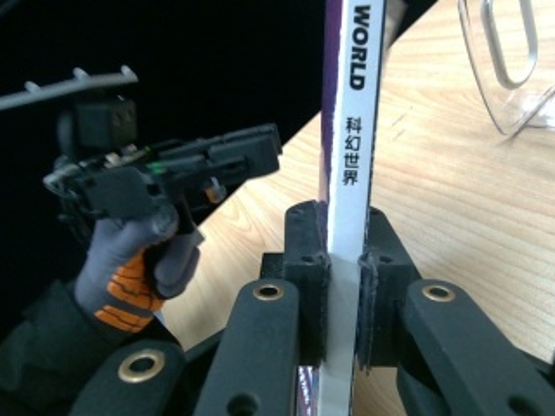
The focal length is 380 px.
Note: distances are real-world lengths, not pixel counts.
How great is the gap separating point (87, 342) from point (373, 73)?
0.966 ft

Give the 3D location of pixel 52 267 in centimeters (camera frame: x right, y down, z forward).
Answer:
(-71.8, 19.2, 124.7)

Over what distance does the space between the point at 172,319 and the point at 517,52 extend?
42.9 centimetres

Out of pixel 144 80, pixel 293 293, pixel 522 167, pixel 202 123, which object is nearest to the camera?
pixel 293 293

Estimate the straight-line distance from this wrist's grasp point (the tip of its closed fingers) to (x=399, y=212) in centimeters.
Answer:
20.4

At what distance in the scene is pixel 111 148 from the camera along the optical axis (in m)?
0.26

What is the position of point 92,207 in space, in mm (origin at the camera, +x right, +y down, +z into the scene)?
(-110, -1, 233)

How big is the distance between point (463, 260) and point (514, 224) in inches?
1.54

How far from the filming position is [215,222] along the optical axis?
48.1 centimetres

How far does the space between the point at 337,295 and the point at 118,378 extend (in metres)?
0.04

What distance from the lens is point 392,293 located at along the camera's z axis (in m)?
0.08

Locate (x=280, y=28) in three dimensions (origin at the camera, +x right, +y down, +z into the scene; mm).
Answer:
(12, -678, 1419)

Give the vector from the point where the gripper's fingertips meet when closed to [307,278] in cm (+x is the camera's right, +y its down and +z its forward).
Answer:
(-0.9, 0.8, -3.6)

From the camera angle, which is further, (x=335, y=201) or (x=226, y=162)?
(x=226, y=162)

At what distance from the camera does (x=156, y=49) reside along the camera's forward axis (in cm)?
120.4

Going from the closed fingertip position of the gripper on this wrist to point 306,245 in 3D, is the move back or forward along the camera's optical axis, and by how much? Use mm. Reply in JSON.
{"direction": "back", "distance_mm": 28}

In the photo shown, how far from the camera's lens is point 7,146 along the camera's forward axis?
1.08m

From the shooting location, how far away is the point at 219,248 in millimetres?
432

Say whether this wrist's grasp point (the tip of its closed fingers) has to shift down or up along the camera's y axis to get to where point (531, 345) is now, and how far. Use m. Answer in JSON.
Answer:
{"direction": "down", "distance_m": 0.063}

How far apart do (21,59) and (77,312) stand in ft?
3.35

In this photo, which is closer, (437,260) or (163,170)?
(163,170)

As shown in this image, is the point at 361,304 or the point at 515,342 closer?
the point at 361,304

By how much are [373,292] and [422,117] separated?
33.1 cm

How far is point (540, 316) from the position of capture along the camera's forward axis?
18.8cm

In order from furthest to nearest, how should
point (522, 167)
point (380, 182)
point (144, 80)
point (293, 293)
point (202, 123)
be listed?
point (202, 123), point (144, 80), point (380, 182), point (522, 167), point (293, 293)

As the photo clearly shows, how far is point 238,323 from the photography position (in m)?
0.06

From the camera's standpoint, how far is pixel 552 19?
34.3cm
